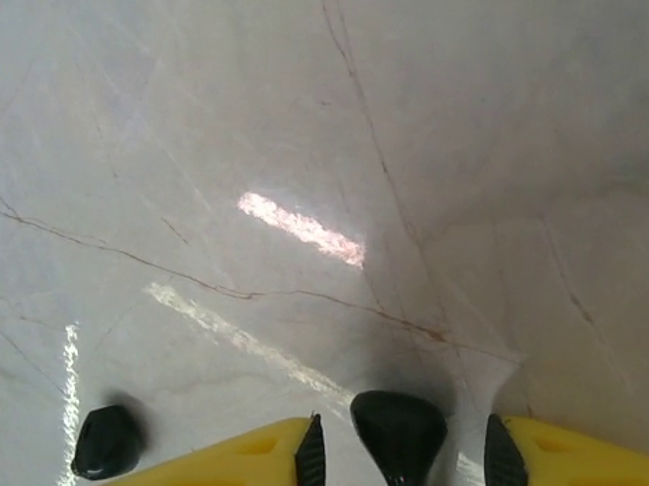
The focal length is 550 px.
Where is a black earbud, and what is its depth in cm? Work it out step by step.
Position in the image: (398, 450)
Edges: (381, 472), (445, 436)
Size in the image = √((445 - 381)² + (472 - 436)²) = 73 px
Physical size ≈ 1.3 cm
Distance from the camera = focal length × physical size / size in the image = 550 × 1.3 / 73 = 9.8 cm
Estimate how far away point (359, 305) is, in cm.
9.2
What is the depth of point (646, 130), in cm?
6.5
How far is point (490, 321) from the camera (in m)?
0.084
